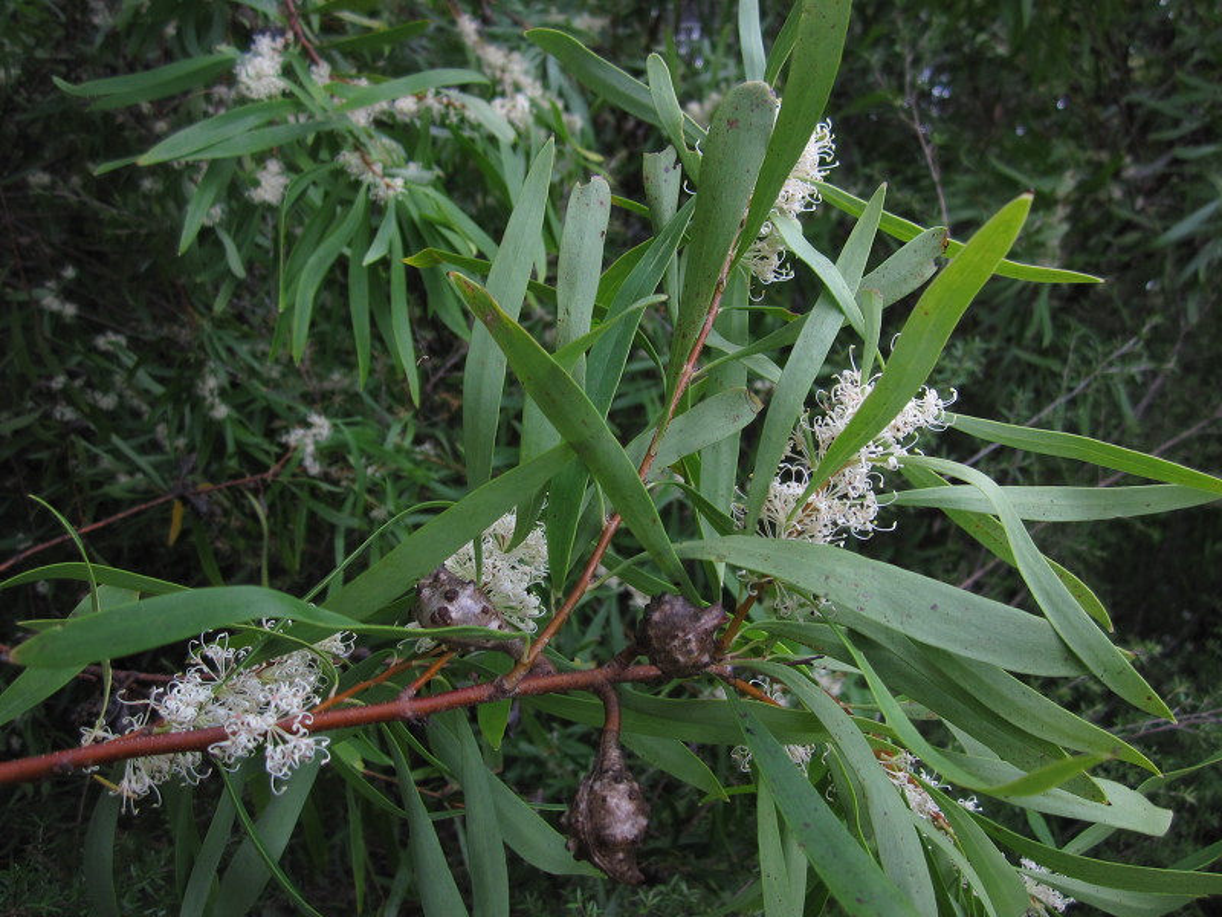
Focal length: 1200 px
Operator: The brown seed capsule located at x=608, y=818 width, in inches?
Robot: Around 0.6 in.
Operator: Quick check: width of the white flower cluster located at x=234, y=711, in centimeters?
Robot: Around 3.5 cm.
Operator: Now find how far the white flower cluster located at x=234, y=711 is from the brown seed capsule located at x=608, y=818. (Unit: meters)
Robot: Around 0.078 m.
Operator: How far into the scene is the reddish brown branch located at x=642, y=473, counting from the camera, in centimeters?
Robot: Around 25.6 cm.
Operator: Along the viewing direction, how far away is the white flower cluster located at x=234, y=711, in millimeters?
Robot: Around 242 mm.
